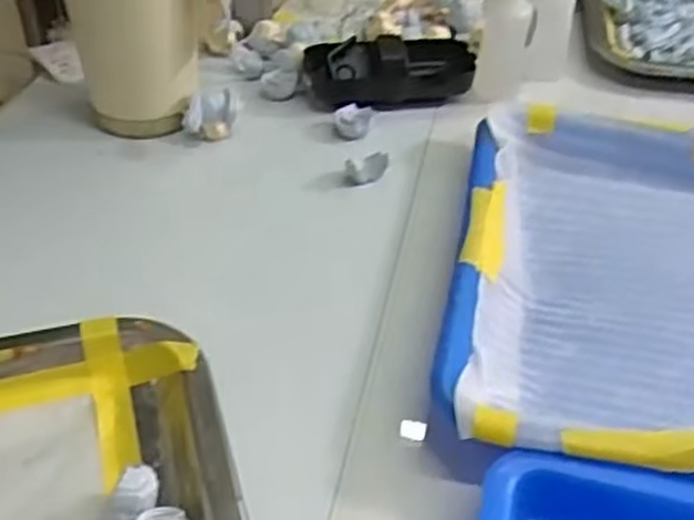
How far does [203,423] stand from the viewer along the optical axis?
0.33m

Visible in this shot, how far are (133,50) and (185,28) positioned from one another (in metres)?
0.03

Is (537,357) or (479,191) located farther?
(479,191)

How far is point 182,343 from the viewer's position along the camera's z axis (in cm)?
36.2

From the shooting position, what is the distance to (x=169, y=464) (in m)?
0.33

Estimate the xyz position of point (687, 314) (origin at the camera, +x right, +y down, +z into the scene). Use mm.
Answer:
(163, 26, 404)

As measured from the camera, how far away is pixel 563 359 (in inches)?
15.07

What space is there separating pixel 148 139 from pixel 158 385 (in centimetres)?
20.8

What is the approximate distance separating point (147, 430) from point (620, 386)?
0.20 meters

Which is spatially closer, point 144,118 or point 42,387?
point 42,387

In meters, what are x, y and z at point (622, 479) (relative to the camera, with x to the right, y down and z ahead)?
(0.102, 0.082, 0.313)

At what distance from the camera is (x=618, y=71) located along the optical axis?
0.59 m

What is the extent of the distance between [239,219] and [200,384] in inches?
5.79

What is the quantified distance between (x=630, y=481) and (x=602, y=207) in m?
0.20

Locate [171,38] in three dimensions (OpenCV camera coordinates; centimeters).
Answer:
(-10.2, -12.8, 48.4)

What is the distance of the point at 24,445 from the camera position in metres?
0.34

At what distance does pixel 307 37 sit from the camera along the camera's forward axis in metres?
0.59

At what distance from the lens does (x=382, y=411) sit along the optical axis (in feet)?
1.18

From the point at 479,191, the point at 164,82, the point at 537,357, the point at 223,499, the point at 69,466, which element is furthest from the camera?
the point at 164,82

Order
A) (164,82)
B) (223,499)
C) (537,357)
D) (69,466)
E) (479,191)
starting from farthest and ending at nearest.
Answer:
(164,82), (479,191), (537,357), (69,466), (223,499)

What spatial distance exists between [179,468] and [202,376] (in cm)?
4.0

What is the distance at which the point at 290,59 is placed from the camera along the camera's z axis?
0.56 m

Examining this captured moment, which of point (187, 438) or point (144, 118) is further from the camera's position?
point (144, 118)
